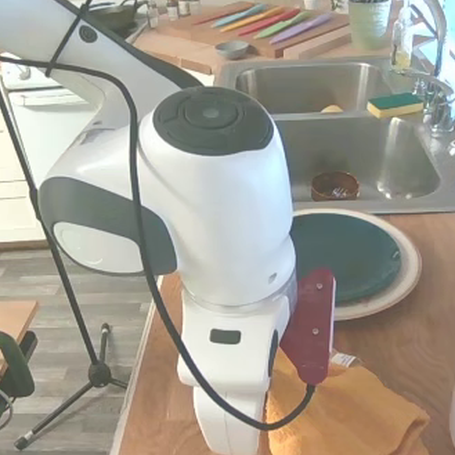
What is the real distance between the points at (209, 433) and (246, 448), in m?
0.030
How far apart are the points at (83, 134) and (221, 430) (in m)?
0.236
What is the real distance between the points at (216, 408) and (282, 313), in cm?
8.2
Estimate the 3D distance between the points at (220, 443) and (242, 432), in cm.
2.6
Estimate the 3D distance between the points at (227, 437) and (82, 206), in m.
0.199
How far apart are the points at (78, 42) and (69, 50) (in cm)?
0.9
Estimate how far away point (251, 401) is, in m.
0.379
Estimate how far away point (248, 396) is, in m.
0.380
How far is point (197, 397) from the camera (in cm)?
38.8
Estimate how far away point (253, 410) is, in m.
0.378
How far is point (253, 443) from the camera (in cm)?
39.7
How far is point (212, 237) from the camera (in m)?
0.335
